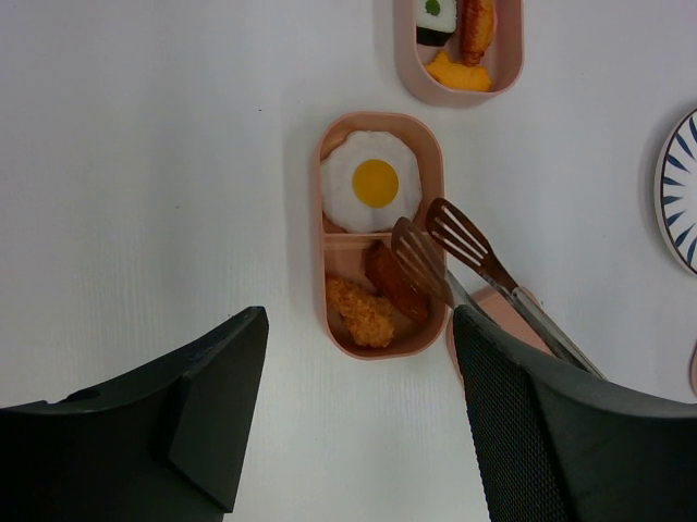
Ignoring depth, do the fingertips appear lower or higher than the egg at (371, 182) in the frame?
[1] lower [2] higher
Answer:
[1] lower
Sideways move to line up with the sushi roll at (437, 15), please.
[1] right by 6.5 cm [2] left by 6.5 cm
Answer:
[1] right by 6.5 cm
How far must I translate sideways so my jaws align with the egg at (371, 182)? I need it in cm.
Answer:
Right by 1.2 cm.
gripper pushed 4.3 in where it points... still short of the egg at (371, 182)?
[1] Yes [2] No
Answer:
[1] Yes
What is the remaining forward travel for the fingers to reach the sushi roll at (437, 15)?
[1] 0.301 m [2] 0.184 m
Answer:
[1] 0.301 m
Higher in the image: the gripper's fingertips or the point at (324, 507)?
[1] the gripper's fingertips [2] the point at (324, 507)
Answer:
[1] the gripper's fingertips
